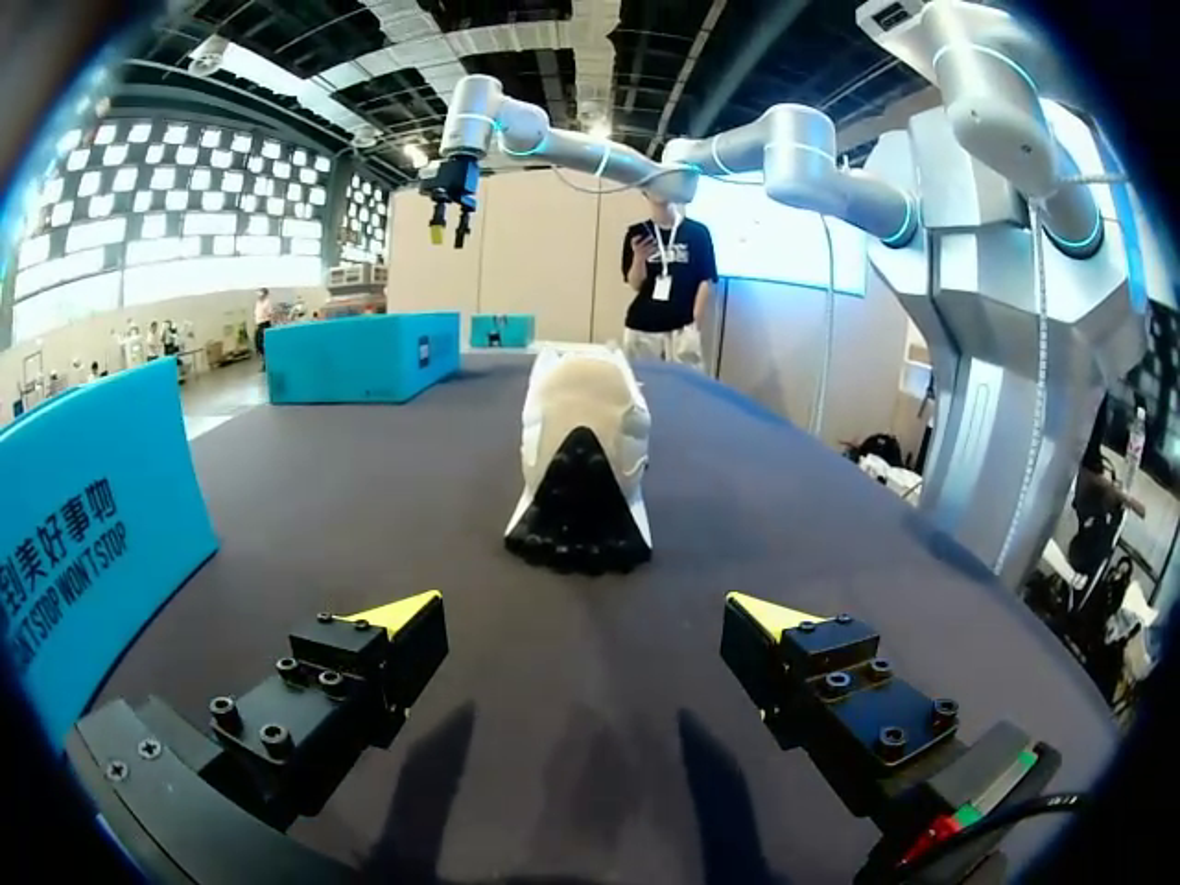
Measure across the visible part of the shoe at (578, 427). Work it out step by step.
True span ≈ 13.1 cm
Edges: (578, 347), (578, 572)
Apparent span = 572 - 347 = 225 px
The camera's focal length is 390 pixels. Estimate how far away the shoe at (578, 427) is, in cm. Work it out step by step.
Depth = focal length · true span / apparent span = 390 · 13.1 / 225 = 22.7 cm
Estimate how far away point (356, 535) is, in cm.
23.5
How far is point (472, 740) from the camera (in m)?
0.116
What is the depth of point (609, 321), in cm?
235.2
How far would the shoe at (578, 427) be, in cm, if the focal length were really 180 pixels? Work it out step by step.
Depth = focal length · true span / apparent span = 180 · 13.1 / 225 = 10.5 cm
